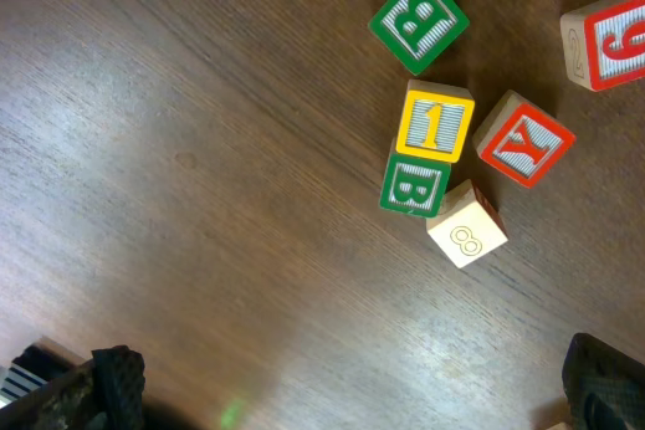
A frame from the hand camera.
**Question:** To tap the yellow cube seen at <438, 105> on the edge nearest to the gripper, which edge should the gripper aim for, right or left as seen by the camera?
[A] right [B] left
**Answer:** [B]

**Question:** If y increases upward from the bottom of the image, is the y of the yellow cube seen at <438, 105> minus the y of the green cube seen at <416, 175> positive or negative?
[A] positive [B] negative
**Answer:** [A]

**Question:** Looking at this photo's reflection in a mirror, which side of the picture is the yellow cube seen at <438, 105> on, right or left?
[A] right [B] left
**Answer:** [B]

